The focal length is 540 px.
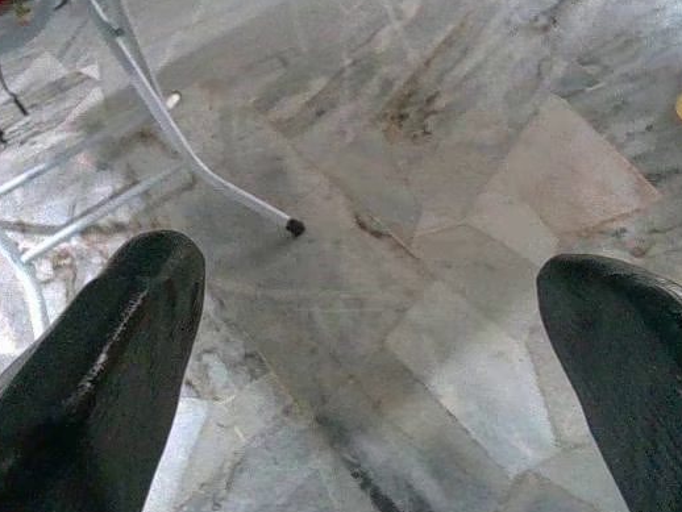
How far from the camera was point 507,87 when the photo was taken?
1116 millimetres

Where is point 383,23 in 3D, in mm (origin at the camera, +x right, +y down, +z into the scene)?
(109, -592, 1337)

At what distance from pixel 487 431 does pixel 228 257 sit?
52.9 cm

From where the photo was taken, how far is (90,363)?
62 millimetres

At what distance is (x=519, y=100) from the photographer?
1.085 metres

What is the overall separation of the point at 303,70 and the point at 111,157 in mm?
492

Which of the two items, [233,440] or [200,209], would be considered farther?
[200,209]

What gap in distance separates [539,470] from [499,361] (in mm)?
154

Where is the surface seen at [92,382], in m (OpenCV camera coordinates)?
(-0.028, 0.014, 0.061)

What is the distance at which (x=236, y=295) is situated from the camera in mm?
932

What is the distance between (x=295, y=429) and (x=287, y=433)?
0.49 inches

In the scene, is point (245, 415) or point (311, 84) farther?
point (311, 84)

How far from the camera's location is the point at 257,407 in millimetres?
813

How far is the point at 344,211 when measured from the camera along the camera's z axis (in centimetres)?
99.2

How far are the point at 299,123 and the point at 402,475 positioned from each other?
0.751m

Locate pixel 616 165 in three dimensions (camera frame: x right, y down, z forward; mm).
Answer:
(495, -163, 950)

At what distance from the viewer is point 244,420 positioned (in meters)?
0.804

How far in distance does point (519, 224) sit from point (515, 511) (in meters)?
0.450

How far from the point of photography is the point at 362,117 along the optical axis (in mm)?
1139

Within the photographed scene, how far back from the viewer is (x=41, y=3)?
2.607 ft

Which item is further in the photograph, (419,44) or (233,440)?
(419,44)
